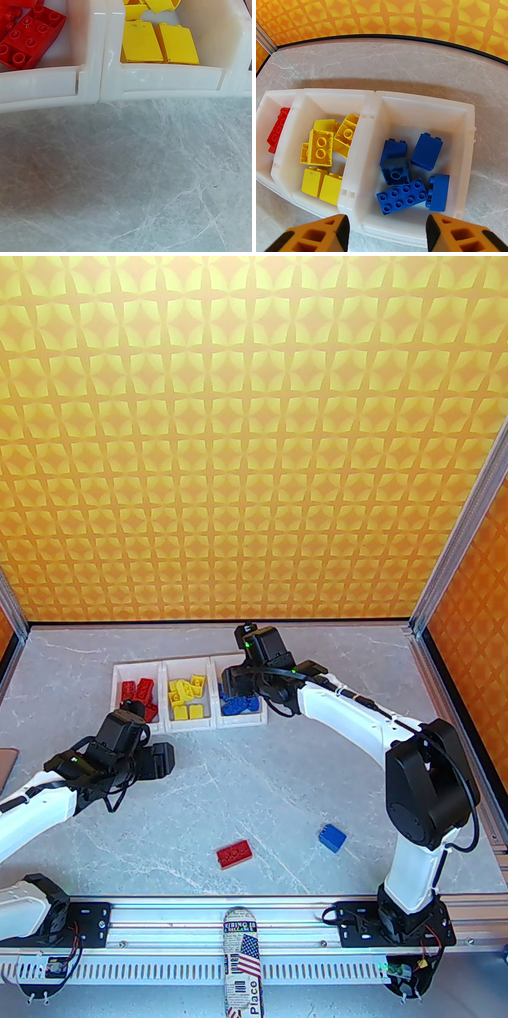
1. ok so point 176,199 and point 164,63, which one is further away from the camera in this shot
Point 176,199.
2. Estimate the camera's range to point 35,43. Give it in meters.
0.172m.
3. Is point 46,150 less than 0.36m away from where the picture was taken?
Yes.
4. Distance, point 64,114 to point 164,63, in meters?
0.086m.
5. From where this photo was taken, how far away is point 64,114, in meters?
0.191m.
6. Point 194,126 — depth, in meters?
0.226m.
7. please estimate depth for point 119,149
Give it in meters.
0.198m.
